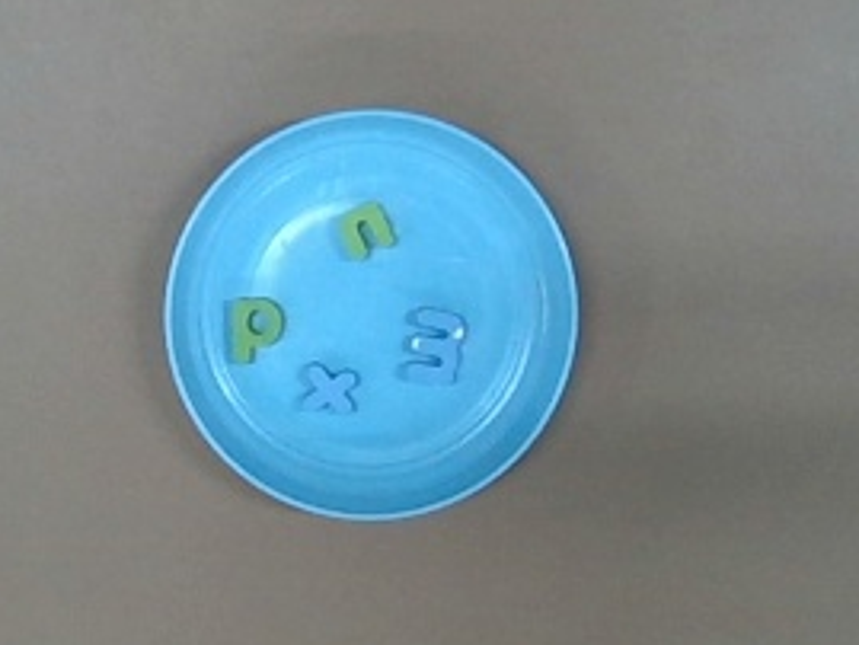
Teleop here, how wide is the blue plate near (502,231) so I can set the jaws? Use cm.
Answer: It's about 20.1 cm across.
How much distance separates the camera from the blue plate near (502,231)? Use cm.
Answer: Depth: 61.3 cm.
